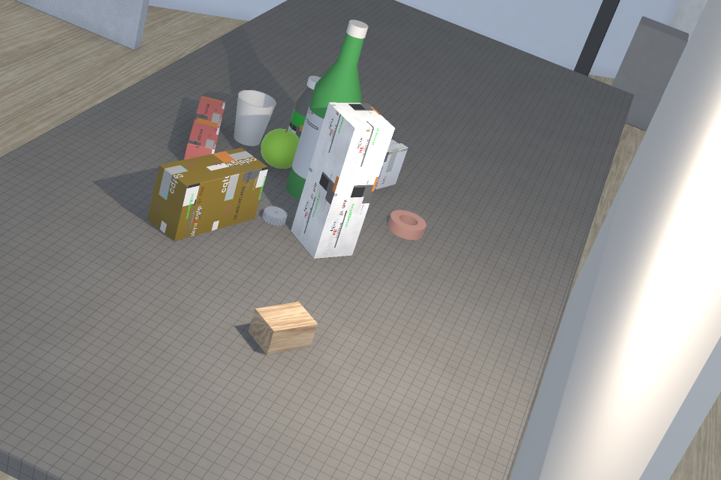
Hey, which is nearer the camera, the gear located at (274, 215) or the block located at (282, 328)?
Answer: The block
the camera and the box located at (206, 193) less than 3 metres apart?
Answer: Yes
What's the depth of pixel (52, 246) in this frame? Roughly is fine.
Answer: Roughly 1.4 metres
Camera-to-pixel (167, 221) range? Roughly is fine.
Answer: Roughly 1.5 metres
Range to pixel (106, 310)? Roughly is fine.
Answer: Roughly 1.3 metres
